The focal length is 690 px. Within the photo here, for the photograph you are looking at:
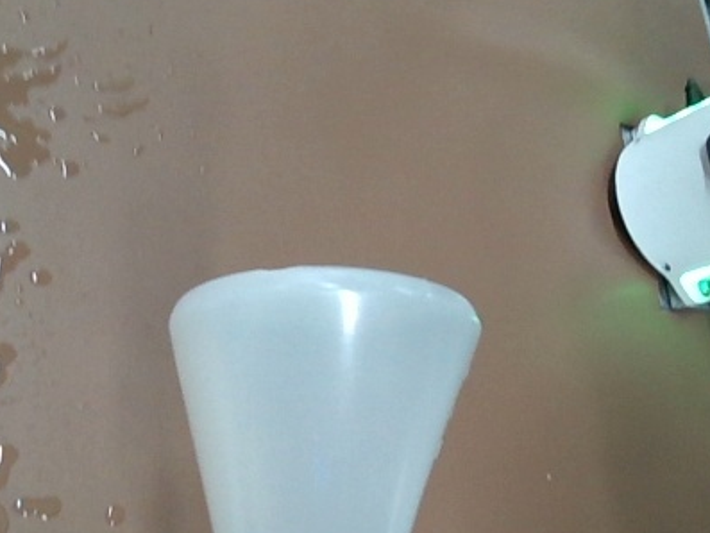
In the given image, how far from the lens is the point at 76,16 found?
433 mm

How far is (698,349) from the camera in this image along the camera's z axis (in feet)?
2.06

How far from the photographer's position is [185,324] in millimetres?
137

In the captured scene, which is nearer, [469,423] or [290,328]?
[290,328]

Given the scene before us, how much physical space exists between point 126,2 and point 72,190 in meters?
0.14

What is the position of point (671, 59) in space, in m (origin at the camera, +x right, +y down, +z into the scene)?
(0.342, -0.222, 0.759)

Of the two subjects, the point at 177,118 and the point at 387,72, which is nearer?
the point at 177,118

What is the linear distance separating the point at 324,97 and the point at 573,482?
0.34 metres

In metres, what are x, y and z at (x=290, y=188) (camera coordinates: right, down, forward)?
(-0.043, -0.051, 0.467)

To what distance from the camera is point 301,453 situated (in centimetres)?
12.2

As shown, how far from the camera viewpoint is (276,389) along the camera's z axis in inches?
4.91

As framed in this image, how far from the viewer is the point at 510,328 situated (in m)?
0.52

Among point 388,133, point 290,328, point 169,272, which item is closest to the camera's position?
point 290,328

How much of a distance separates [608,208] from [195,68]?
0.38 metres

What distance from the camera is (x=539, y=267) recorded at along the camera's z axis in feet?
1.83

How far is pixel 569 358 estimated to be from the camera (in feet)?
1.78

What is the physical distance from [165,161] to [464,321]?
33.0 centimetres

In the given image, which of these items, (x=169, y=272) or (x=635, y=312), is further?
(x=635, y=312)

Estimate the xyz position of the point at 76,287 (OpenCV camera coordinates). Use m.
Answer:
(-0.152, 0.012, 0.379)

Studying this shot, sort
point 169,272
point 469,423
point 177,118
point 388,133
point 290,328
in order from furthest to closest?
point 388,133
point 469,423
point 177,118
point 169,272
point 290,328

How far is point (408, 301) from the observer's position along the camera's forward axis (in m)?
0.13

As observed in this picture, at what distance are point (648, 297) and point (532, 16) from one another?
0.28 m

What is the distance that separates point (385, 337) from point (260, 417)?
27 mm
